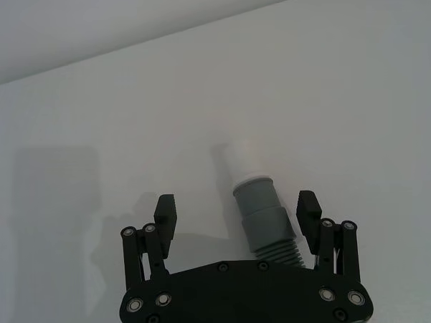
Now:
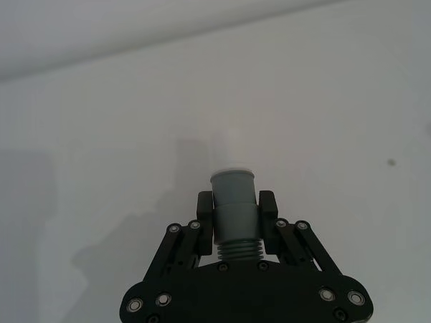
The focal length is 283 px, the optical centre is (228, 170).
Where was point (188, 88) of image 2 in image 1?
[237, 64]
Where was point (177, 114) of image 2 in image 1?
[227, 90]
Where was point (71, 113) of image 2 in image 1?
[126, 91]
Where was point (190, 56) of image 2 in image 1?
[237, 33]
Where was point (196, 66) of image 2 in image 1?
[244, 42]
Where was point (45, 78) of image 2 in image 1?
[101, 59]
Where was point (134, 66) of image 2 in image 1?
[183, 44]
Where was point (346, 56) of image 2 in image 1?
[403, 24]
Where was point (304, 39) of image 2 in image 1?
[356, 9]
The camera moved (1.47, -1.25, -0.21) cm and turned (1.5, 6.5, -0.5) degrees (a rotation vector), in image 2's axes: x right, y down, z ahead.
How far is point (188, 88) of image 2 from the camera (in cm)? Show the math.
In image 1: (237, 64)
Lens distortion: small
With the camera's turn undone = (237, 64) rotated by (-1.5, -6.5, 0.5) degrees = (206, 72)
Parallax in x = 206 - 188 = 18 px
Pixels from centre = 206 - 228 = -22 px
Depth = (focal length * move right - pixels from centre * move ahead) / parallax = (283 * 1.47 - (-22) * (-0.21)) / 18 = (416.01 - 4.62) / 18 = 411.39 / 18 = 22.9 cm
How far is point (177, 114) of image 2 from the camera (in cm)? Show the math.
In image 1: (227, 90)
Lens distortion: small
With the camera's turn undone = (227, 90) rotated by (-1.5, -6.5, 0.5) degrees = (196, 97)
Parallax in x = 196 - 177 = 19 px
Pixels from centre = 196 - 228 = -32 px
Depth = (focal length * move right - pixels from centre * move ahead) / parallax = (283 * 1.47 - (-32) * (-0.21)) / 19 = (416.01 - 6.72) / 19 = 409.29 / 19 = 21.5 cm
